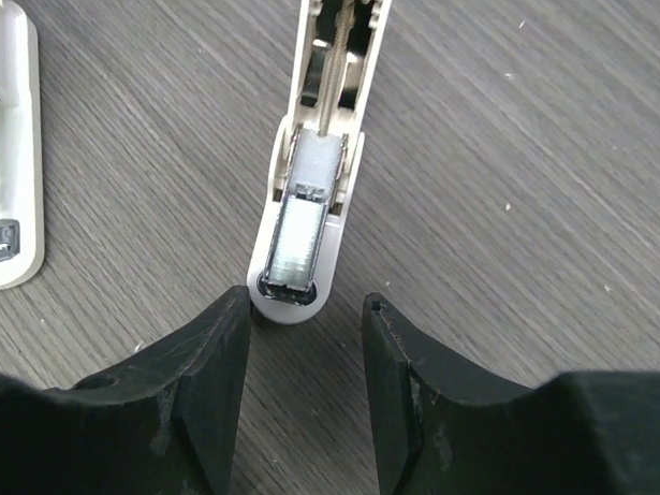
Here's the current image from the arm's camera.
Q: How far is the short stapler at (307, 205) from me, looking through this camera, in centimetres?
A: About 14.6 cm.
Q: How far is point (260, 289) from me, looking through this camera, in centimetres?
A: About 15.1 cm.
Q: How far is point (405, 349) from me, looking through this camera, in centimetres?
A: About 9.5 cm.
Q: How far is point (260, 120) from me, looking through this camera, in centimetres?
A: About 17.1 cm.
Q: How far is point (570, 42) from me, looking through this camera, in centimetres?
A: About 18.9 cm.
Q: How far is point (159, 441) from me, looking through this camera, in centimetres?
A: About 6.1 cm.
